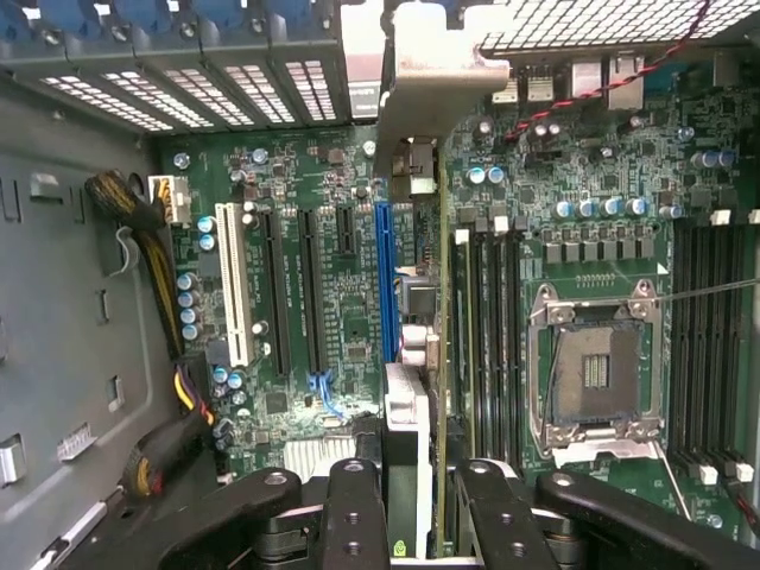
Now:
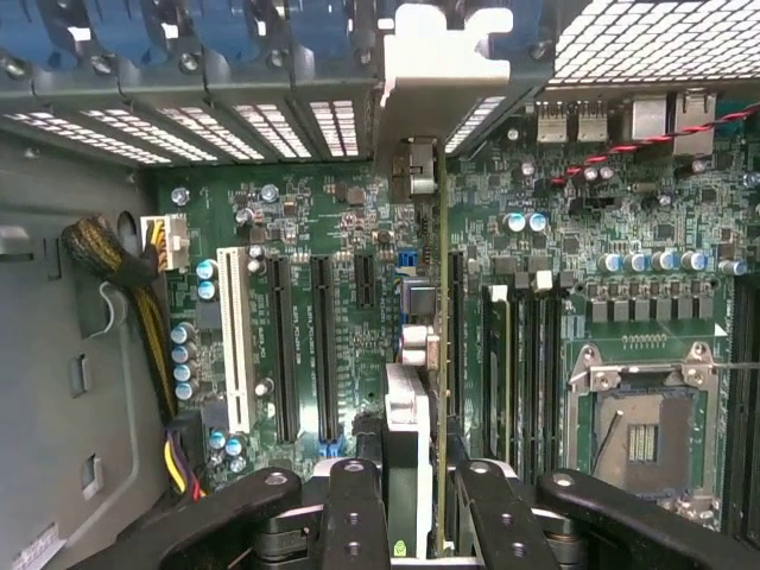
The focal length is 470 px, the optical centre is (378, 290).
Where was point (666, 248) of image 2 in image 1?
[612, 197]
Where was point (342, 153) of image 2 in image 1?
[322, 118]
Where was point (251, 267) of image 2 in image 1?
[245, 220]
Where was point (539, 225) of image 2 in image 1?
[497, 177]
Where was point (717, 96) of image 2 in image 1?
[645, 58]
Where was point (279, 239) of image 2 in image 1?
[270, 196]
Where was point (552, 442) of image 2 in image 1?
[515, 371]
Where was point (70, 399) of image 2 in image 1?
[95, 326]
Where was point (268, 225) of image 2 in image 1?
[260, 184]
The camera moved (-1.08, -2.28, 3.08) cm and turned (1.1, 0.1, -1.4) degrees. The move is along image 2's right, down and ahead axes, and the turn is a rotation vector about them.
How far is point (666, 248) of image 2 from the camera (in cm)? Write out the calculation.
Match in image 1: (612, 197)
Lens distortion: small
Corrected for the turn = (612, 197) rotated by (-1.1, -0.1, 1.4) degrees = (612, 212)
Disparity in x = 612 − 666 = -54 px
Pixels from centre = 612 − 378 = 234 px
Depth = (focal length × move right − pixels from centre × move ahead) ÷ disparity = (470 × (-1.08) − 234 × 3.08) ÷ (-54) = (-507.6 − 720.72) ÷ (-54) = -1228.32 ÷ (-54) = 22.7 cm
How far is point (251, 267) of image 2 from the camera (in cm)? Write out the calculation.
Match in image 1: (245, 220)
Lens distortion: small
Corrected for the turn = (245, 220) rotated by (-1.1, -0.1, 1.4) degrees = (246, 226)
Disparity in y = 226 − 267 = -41 px
Pixels from centre = 226 − 290 = -64 px
Depth = (focal length × move down − pixels from centre × move ahead) ÷ disparity = (470 × (-2.28) − (-64) × 3.08) ÷ (-41) = (-1071.6 − (-197.12)) ÷ (-41) = -874.48 ÷ (-41) = 21.3 cm
